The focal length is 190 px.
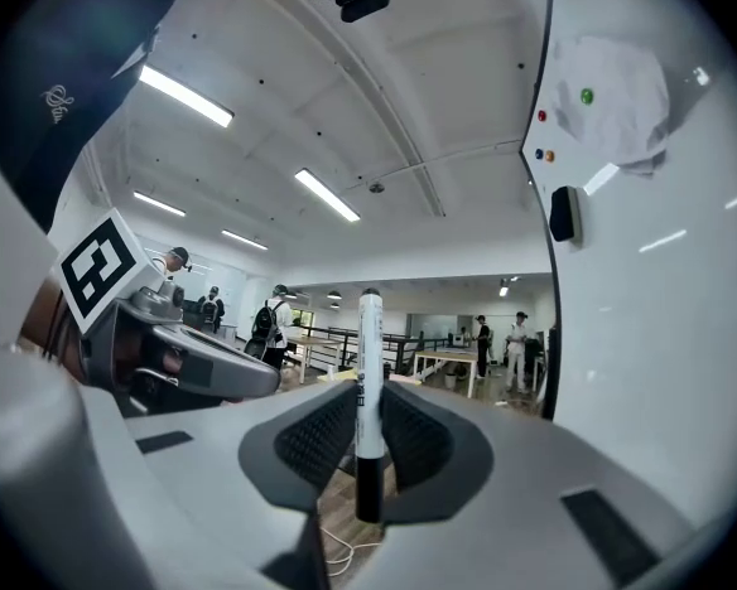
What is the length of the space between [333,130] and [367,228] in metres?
2.031

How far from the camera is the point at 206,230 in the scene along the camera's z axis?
3.977m

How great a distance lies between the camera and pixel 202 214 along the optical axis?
12.626 feet

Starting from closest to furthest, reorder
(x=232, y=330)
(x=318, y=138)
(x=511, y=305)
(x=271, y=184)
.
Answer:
1. (x=318, y=138)
2. (x=271, y=184)
3. (x=511, y=305)
4. (x=232, y=330)

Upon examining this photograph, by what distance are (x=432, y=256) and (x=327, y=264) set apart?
7.458 ft

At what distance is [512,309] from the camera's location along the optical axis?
3.702 meters

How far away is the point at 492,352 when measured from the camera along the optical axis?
12.460 ft

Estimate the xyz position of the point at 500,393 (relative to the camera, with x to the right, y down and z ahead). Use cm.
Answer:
(232.9, 177.1, 279.2)

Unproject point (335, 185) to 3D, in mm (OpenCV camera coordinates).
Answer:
(-562, -1826, 2911)

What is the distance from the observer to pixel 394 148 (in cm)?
212.3

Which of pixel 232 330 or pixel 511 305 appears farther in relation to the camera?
pixel 232 330

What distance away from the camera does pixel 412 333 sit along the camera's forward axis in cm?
449.7

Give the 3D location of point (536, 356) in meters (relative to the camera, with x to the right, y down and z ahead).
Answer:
(3.307, 1.225, 2.960)

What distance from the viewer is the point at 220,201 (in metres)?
3.355

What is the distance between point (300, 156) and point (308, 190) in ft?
2.407

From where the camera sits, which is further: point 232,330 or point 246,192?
point 232,330

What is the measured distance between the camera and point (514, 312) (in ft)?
12.073

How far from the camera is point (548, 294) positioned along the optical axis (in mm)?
2938

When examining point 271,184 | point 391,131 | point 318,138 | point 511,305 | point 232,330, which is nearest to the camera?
point 391,131

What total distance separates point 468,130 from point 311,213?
10.357 ft

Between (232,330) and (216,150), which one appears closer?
(216,150)

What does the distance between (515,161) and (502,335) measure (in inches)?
136.33

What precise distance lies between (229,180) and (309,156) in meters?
1.845
